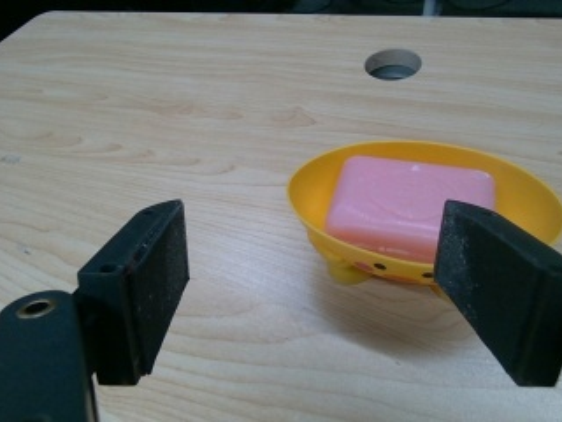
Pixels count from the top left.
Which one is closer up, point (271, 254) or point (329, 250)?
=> point (329, 250)
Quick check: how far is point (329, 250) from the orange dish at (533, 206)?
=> about 0.098 m
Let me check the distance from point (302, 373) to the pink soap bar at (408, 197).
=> about 0.104 m
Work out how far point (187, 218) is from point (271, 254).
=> about 0.072 m
